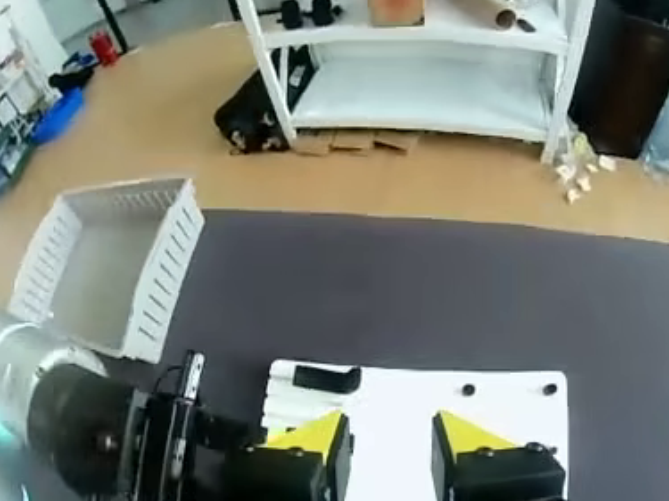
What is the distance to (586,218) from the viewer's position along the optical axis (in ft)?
3.914

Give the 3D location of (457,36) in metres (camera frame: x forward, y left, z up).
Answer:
(1.036, -0.363, 0.705)

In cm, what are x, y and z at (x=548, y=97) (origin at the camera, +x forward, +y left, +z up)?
(135.7, -89.4, 69.8)

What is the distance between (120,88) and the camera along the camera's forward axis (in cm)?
284.5

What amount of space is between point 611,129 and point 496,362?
146.2 cm

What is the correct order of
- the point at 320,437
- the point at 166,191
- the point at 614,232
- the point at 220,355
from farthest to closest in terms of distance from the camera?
the point at 614,232 → the point at 166,191 → the point at 220,355 → the point at 320,437

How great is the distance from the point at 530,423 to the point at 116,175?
2.413 meters

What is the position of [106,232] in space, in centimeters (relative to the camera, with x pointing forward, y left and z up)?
(57.2, 40.1, 3.8)

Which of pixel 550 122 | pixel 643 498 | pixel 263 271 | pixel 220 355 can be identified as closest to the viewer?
pixel 643 498

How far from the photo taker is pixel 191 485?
181 mm

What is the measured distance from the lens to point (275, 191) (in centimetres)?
159.6

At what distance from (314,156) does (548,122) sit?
101.2 centimetres

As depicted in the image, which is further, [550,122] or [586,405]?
[550,122]

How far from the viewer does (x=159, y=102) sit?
2392 millimetres

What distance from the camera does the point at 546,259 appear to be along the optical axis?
375mm

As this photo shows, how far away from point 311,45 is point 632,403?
200.0 cm

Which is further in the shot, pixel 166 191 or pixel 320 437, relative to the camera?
pixel 166 191

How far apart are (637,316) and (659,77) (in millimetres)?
1275

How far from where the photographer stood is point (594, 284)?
345 mm

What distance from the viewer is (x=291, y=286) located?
430mm

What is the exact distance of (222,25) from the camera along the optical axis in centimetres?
299.5

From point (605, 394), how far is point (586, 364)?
1.54 inches

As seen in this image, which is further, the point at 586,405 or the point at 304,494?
the point at 586,405
